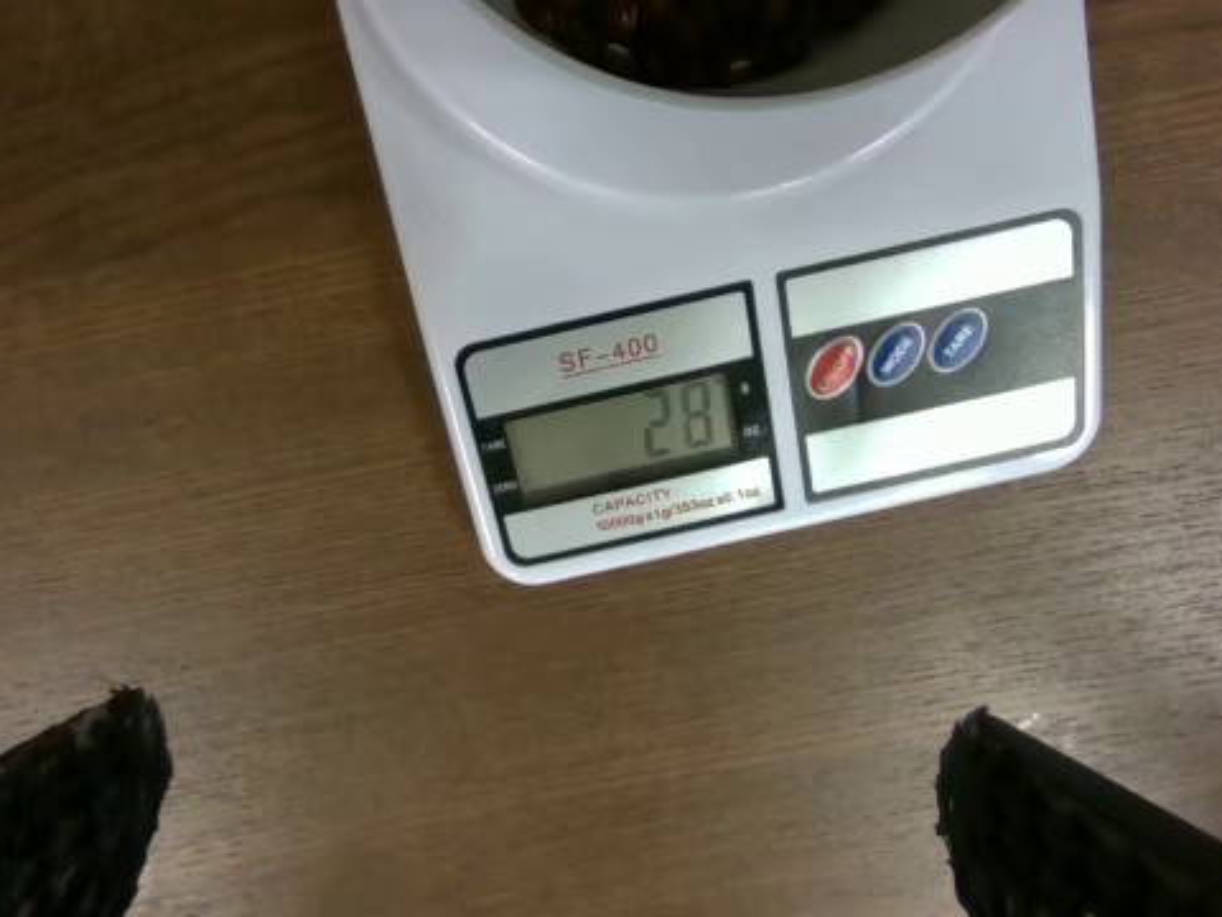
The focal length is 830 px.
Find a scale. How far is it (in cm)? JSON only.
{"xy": [757, 278], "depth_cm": 18.3}
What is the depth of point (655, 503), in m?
0.20
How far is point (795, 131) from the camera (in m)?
0.17
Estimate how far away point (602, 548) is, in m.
0.20
